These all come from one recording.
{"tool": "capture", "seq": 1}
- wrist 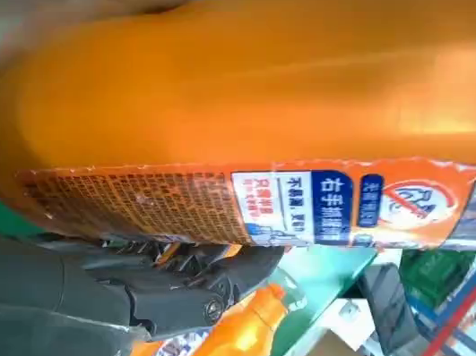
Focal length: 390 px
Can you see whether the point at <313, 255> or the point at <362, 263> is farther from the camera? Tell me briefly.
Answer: It's the point at <362, 263>.
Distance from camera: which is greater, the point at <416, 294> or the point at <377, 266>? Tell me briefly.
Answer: The point at <416, 294> is the more distant one.
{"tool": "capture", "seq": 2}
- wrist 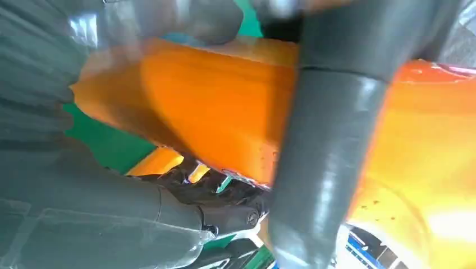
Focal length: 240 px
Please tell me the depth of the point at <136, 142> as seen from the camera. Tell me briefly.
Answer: 29.8 cm, roughly.
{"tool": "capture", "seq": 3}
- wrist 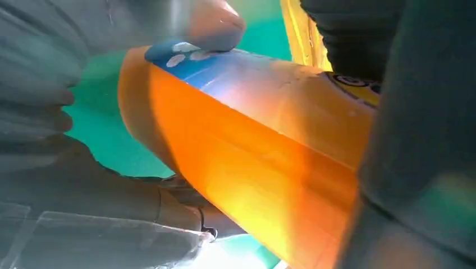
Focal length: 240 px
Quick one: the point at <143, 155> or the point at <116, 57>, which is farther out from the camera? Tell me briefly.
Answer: The point at <143, 155> is further.
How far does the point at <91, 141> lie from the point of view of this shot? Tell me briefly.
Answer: Roughly 20.2 cm.
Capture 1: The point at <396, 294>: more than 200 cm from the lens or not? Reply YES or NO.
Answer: NO
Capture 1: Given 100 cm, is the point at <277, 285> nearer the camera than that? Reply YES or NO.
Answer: YES
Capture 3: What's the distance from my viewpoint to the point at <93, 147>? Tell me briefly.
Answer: Looks like 20.5 cm.
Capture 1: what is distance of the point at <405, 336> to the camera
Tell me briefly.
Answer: That's 90.0 cm.
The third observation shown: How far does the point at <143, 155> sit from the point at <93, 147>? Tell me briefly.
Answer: Best guess: 4.7 cm.
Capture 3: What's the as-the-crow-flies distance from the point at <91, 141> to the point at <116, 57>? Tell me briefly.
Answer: It's about 7.4 cm.
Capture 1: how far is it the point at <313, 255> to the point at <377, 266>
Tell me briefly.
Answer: Roughly 33.0 cm.
